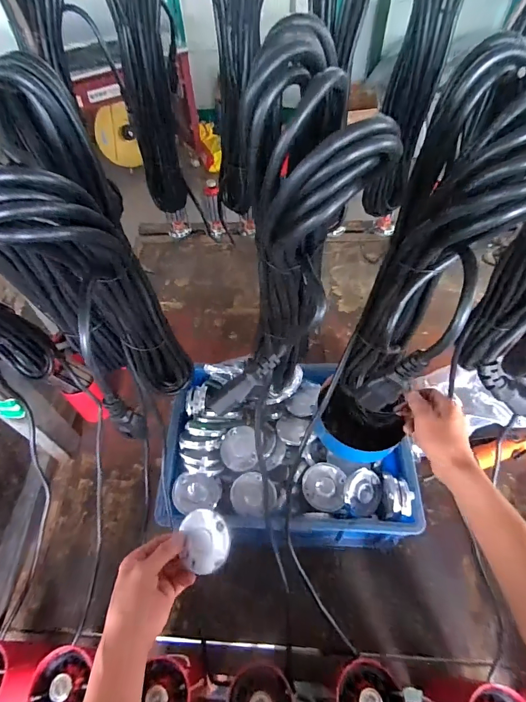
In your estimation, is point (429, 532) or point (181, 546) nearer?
point (181, 546)

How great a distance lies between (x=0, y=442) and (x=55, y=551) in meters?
0.27

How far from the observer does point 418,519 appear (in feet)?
1.80

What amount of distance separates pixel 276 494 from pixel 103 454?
0.38m

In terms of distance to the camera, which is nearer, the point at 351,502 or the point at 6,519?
the point at 351,502

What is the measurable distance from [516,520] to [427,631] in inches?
13.29

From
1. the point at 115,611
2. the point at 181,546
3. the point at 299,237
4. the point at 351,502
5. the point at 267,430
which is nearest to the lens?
the point at 299,237

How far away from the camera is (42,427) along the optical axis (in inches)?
26.28

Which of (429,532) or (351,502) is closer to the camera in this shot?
(351,502)

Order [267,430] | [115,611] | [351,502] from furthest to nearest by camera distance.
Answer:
[267,430]
[351,502]
[115,611]

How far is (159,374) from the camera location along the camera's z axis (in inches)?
18.15

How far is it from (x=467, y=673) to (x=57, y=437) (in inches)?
31.25

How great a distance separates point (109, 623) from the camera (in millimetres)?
398

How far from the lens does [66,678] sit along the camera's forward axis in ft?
1.41

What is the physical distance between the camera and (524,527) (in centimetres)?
38.5

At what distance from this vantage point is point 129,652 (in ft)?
1.24

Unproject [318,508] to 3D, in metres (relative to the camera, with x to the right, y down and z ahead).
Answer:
(0.089, 0.257, 0.600)

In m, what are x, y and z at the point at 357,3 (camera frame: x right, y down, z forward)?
(0.112, -0.411, 0.469)

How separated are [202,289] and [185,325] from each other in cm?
12.2

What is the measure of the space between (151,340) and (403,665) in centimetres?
62.8

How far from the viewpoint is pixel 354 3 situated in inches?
18.41

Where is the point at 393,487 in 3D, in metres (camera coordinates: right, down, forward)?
(0.199, 0.214, 0.578)

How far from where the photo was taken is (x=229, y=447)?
2.072 ft
